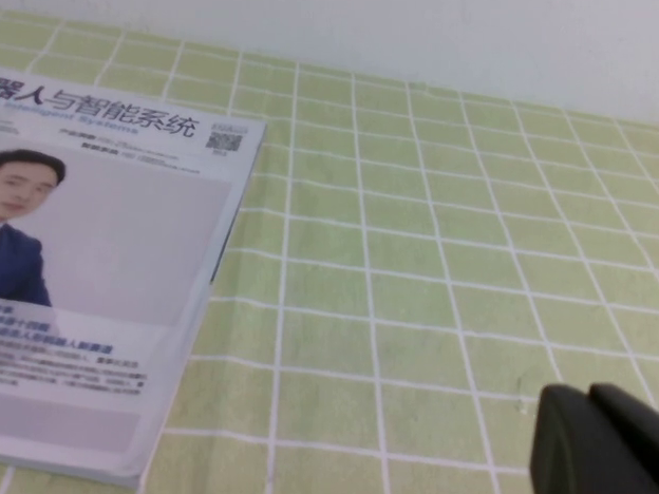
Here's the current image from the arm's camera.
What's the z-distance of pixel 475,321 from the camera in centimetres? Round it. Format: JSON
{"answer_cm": 36}

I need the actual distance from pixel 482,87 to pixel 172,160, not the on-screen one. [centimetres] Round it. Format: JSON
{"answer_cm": 31}

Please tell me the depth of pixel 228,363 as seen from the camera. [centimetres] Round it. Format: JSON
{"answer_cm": 30}

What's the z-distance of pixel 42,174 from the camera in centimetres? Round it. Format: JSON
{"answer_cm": 38}

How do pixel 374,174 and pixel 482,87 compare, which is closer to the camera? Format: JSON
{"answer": "pixel 374,174"}

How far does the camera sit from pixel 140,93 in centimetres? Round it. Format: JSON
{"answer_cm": 47}

